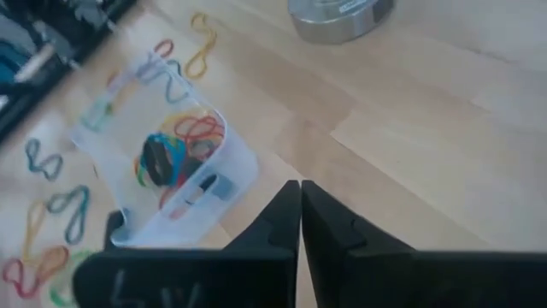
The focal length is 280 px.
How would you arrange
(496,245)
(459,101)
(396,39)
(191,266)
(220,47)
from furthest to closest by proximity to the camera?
(220,47) → (396,39) → (459,101) → (496,245) → (191,266)

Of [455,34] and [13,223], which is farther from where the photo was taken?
[13,223]

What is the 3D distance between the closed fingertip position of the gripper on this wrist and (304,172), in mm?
165

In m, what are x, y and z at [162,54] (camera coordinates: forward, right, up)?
(0.459, -0.181, 0.164)

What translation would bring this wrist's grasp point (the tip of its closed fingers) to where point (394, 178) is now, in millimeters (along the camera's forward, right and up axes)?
(128, 94, -3)

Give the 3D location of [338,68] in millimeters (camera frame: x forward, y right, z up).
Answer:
(307, 74, 95)

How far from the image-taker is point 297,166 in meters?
0.278

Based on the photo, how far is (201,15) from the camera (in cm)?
46.0

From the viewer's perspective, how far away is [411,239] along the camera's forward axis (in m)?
0.214

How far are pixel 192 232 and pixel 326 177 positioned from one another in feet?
0.499

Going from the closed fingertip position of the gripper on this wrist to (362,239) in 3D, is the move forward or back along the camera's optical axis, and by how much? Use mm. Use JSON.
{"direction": "back", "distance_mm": 45}

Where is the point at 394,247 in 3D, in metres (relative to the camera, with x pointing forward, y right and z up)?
(0.061, 0.027, -0.021)

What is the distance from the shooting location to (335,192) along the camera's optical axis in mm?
253

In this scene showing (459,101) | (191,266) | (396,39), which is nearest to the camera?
(191,266)

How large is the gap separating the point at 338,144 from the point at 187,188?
0.145 m

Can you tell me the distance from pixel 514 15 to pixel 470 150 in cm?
14.1

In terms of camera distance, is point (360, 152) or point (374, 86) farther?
point (374, 86)

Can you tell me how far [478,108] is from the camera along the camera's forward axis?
0.765 feet

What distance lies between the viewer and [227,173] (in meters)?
0.267

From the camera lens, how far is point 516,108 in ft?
0.727

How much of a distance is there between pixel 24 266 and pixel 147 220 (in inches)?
8.45

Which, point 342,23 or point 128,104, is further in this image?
point 128,104

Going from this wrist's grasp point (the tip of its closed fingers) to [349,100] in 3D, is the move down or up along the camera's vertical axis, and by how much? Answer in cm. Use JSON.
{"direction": "up", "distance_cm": 7.3}

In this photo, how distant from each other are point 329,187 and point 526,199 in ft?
0.465

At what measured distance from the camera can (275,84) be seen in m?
0.334

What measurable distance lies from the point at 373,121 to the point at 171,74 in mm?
313

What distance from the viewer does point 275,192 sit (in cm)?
27.6
